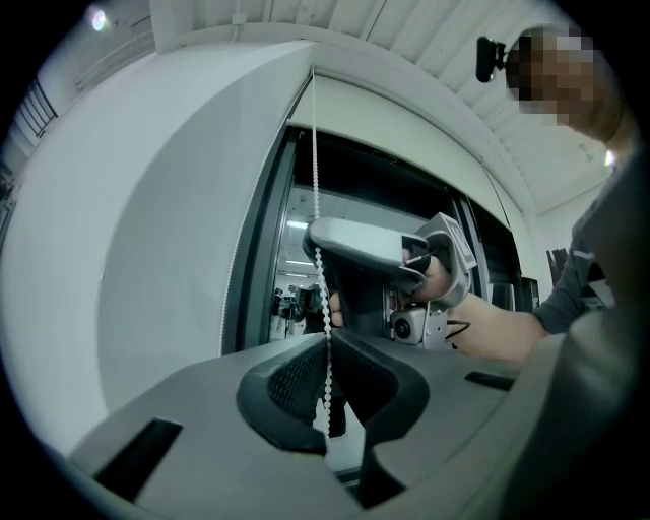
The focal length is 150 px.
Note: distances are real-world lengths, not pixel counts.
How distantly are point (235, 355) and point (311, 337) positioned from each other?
0.048m

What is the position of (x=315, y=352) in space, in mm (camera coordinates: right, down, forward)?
(-6, 59, 86)

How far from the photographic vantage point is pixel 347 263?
0.111 meters

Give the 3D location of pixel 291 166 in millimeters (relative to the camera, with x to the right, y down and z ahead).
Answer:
(-98, -272, 403)

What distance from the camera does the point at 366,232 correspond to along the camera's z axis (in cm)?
11.0

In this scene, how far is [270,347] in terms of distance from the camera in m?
0.076

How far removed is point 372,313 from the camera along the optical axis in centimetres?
13.4

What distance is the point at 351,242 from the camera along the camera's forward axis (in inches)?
4.12

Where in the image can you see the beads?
(315, 163)

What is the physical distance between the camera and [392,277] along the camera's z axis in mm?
121

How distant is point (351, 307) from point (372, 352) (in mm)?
65

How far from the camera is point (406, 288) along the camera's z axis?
0.131m

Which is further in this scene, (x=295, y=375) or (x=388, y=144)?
(x=388, y=144)

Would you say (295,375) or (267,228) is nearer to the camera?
(295,375)

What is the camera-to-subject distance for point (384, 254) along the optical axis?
0.346ft

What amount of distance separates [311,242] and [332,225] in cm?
1.9

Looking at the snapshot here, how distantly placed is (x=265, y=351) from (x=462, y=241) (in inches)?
7.96
